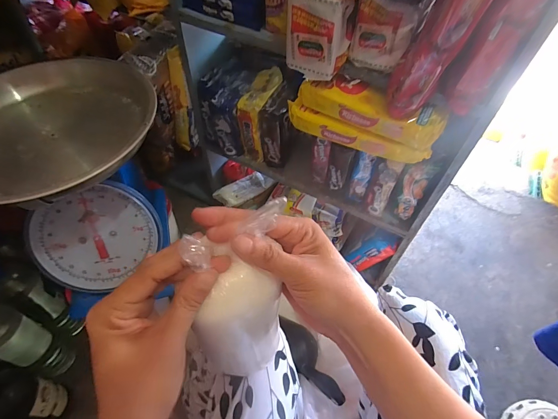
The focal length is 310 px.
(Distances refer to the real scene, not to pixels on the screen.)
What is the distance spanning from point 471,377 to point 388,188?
0.35m

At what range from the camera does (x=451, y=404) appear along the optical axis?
224 millimetres

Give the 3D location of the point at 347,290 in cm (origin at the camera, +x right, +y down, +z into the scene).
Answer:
(4.8, 5.6, 21.8)

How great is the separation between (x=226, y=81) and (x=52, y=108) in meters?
0.33

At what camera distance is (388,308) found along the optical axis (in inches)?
16.98

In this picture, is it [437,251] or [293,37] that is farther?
[437,251]

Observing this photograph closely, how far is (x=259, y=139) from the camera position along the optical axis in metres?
0.71

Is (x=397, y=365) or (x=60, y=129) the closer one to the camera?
(x=397, y=365)

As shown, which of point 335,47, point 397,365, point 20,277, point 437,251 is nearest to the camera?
point 397,365

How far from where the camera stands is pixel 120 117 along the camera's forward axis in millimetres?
515

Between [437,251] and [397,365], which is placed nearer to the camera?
[397,365]

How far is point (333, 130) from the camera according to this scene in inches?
20.90

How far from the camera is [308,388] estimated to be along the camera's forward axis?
0.53 meters

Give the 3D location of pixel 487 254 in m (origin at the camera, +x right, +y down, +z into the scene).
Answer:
(0.677, 0.147, 1.013)

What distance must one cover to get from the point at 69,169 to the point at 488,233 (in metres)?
1.22

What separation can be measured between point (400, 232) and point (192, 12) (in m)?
0.59

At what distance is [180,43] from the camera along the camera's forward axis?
60.9 cm

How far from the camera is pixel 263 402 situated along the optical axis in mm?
346

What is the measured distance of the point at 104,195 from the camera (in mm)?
542

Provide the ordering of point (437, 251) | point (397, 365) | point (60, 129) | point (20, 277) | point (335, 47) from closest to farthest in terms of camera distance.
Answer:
point (397, 365)
point (335, 47)
point (60, 129)
point (20, 277)
point (437, 251)

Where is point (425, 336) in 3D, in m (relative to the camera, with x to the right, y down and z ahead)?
(0.177, 0.153, 0.376)

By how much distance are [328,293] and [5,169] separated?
508mm

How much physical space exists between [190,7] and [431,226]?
951 millimetres
